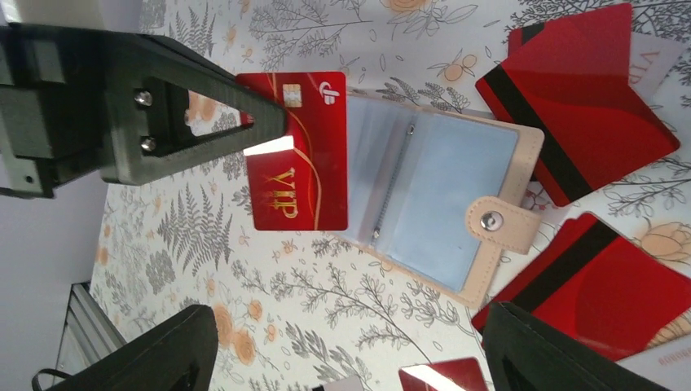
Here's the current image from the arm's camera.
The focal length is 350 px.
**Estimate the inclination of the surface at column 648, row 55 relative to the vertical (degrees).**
86

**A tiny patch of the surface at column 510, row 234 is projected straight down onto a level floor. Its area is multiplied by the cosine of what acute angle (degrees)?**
48

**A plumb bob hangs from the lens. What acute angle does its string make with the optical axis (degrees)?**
38

